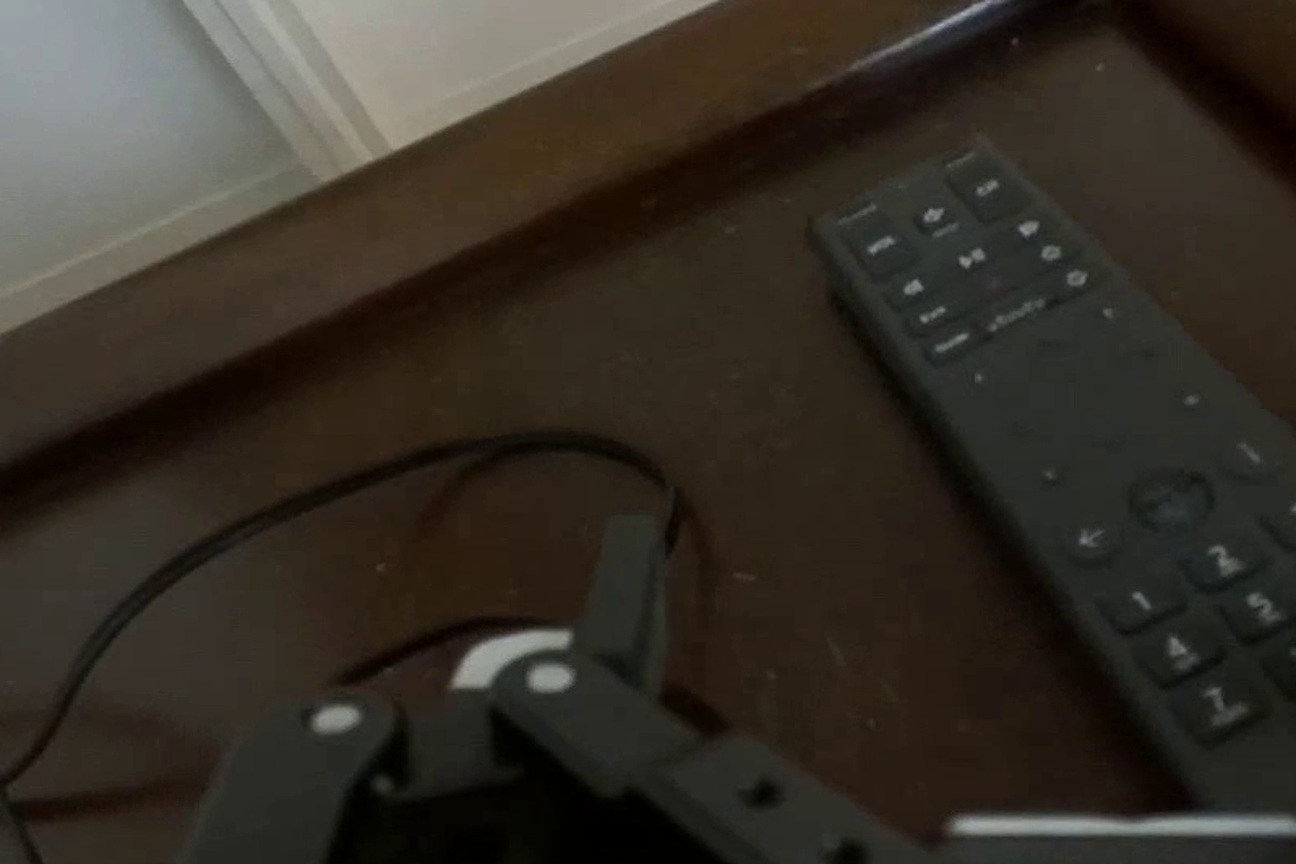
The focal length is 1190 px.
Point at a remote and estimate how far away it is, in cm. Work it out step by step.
Position in the image: (1157, 491)
Endpoints: (1053, 597), (1288, 429)
Apparent size = √((1288 − 1053)² + (597 − 429)²) = 289 px
Physical size ≈ 4.5 cm
Depth = focal length × physical size ÷ apparent size = 1190 × 4.5 ÷ 289 = 18.5 cm
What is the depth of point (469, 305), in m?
0.315
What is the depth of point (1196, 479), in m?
0.187
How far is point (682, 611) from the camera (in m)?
0.229
